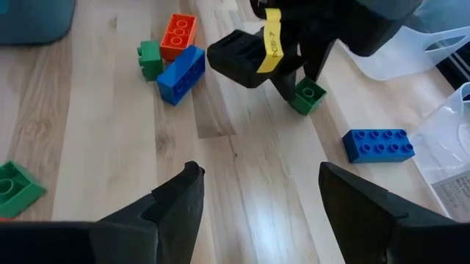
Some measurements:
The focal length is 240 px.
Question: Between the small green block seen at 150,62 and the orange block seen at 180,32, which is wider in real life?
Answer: the orange block

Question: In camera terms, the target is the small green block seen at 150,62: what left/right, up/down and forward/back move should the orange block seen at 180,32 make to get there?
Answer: left by 0.023 meters / down by 0.050 meters / back by 0.040 meters

